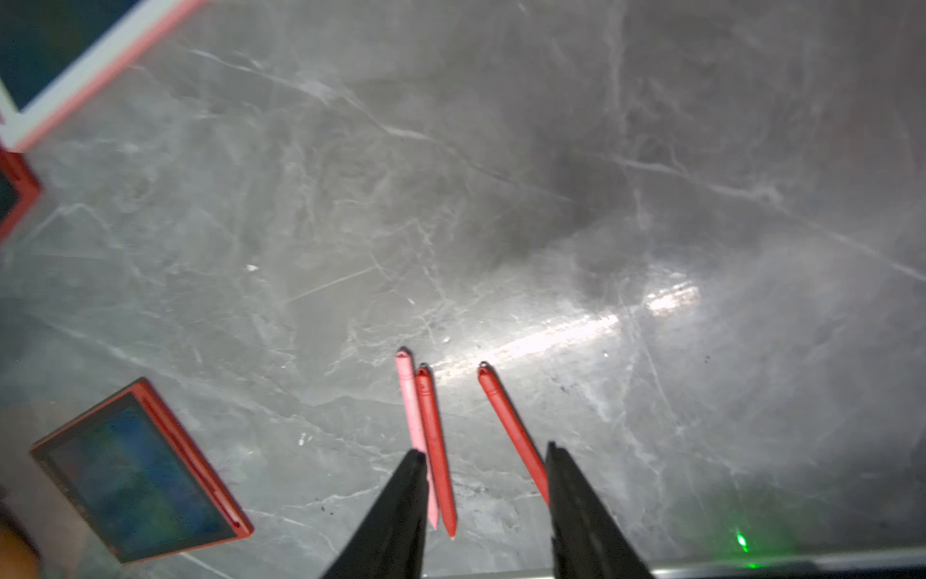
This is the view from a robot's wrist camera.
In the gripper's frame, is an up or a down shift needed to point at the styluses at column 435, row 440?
down
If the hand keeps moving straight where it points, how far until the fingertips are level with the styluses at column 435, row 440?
7.2 cm
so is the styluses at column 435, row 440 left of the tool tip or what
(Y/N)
Y
